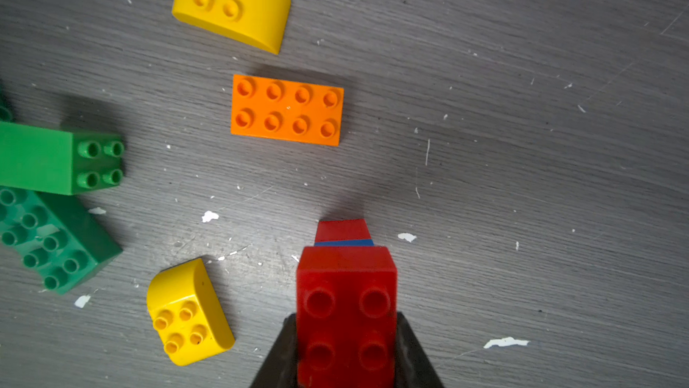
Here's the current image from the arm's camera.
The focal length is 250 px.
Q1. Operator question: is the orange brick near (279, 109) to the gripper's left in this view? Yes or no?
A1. Yes.

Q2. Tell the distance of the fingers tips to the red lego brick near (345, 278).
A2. 1.3 inches.

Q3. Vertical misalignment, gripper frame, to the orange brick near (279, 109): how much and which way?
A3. 2.3 inches up.

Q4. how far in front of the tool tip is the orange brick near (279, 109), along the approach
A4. 3.2 inches.

